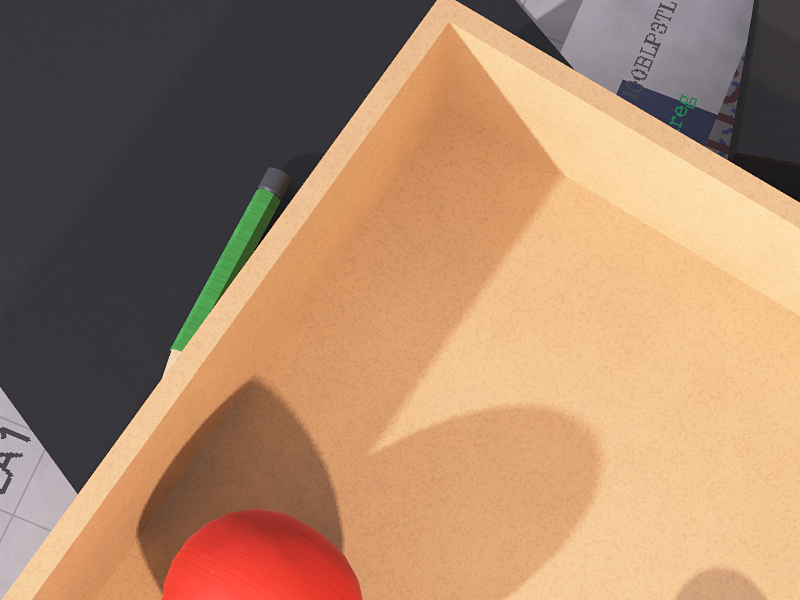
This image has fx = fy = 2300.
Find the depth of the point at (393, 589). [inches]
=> 32.5
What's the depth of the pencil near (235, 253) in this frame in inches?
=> 33.9
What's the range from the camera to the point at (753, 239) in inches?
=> 32.4
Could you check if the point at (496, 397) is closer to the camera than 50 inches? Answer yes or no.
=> Yes
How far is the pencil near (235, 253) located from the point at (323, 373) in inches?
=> 2.2
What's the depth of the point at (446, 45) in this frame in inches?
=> 32.9
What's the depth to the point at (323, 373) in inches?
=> 33.5
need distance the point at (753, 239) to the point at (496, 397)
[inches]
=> 4.4
